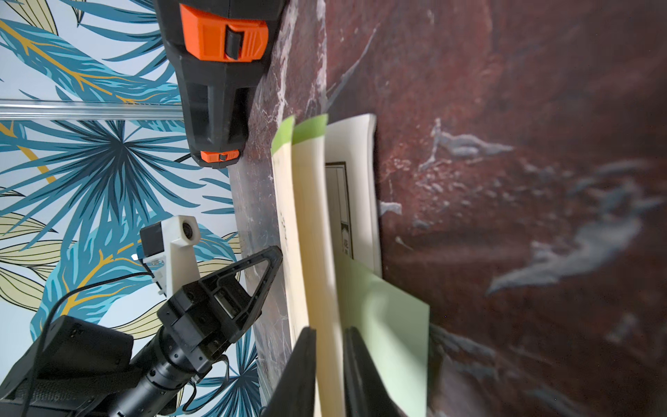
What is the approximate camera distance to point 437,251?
0.263 feet

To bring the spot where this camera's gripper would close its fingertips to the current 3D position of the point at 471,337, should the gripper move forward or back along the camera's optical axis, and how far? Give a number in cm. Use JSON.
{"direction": "back", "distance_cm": 2.2}

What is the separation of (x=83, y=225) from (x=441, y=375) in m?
0.83

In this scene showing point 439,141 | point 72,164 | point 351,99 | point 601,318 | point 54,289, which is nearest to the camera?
point 601,318

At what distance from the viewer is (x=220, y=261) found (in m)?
0.71

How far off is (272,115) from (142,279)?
653 millimetres

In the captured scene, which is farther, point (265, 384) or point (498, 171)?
point (265, 384)

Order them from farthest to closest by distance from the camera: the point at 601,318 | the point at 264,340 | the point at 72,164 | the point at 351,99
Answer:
1. the point at 72,164
2. the point at 264,340
3. the point at 351,99
4. the point at 601,318

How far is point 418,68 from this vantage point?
0.253 ft

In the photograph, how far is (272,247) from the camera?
0.25 m

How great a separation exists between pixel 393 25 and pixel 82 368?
0.30m

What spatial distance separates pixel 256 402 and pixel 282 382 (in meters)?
0.83

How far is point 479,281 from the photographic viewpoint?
2.69 inches

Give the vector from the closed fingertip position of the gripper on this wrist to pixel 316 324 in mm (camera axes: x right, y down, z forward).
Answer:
(-6, -1, 10)

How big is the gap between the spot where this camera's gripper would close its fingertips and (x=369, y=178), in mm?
64

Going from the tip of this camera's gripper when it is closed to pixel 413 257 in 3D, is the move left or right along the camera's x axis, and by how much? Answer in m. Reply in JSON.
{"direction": "right", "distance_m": 0.032}

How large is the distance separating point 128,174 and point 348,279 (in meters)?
0.79

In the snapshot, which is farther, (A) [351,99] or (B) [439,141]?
(A) [351,99]

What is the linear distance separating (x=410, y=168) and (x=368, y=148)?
0.072ft

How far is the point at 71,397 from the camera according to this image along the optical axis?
0.18 metres

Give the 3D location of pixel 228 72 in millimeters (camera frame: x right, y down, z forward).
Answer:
(-82, -102, 193)

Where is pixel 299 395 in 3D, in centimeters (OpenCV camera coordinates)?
(-0.8, 4.8, 6.3)

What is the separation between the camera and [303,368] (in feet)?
0.23

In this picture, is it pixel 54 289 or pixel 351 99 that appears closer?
pixel 351 99

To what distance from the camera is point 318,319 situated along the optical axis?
10.6 centimetres

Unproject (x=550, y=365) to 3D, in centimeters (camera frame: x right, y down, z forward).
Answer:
(5.3, 3.6, 5.6)

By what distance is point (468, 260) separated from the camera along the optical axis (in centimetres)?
7.1
